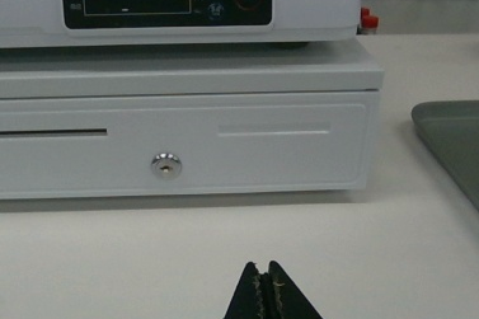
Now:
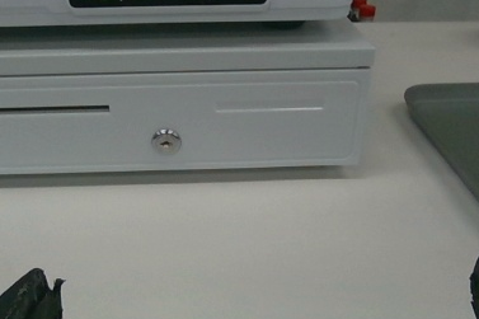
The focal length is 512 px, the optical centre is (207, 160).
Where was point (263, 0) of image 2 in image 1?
[267, 21]
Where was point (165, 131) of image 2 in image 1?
[165, 155]
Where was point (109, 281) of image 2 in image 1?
[106, 316]
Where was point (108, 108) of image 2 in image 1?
[106, 132]
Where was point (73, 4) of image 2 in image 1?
[69, 25]
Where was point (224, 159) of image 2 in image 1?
[226, 183]
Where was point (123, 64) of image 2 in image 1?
[122, 86]
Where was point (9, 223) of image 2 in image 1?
[2, 251]
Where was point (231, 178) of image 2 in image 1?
[234, 202]
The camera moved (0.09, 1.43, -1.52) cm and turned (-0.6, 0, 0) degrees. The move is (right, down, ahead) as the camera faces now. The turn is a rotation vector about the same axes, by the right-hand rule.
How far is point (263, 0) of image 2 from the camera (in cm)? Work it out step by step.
In image 1: (267, 21)
Lens distortion: small
With the camera's turn undone = (267, 21) rotated by (0.6, 0, 0) degrees = (267, 15)
Shift in y = 15 - 0 = 15 px
Pixels from centre = 15 - 160 = -145 px
Depth = (focal length * move down - pixels from centre * move ahead) / shift = (512 * 1.43 - (-145) * (-1.52)) / 15 = (732.16 - 220.4) / 15 = 511.76 / 15 = 34.1 cm
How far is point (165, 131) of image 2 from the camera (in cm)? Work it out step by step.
In image 1: (165, 155)
Lens distortion: small
With the camera's turn undone = (165, 155) rotated by (0.6, 0, 0) degrees = (165, 150)
Shift in y = 150 - 131 = 19 px
Pixels from centre = 150 - 160 = -10 px
Depth = (focal length * move down - pixels from centre * move ahead) / shift = (512 * 1.43 - (-10) * (-1.52)) / 19 = (732.16 - 15.2) / 19 = 716.96 / 19 = 37.7 cm
